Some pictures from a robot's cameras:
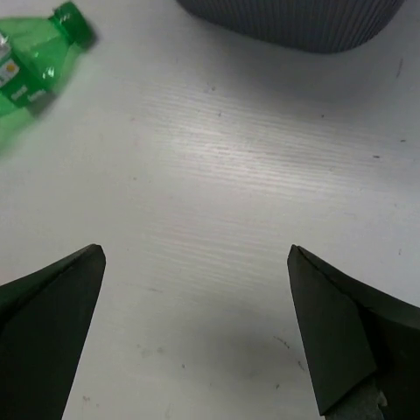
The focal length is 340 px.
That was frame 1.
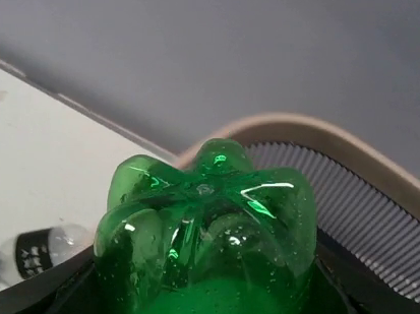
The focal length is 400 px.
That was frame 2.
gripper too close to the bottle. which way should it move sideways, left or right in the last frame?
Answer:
right
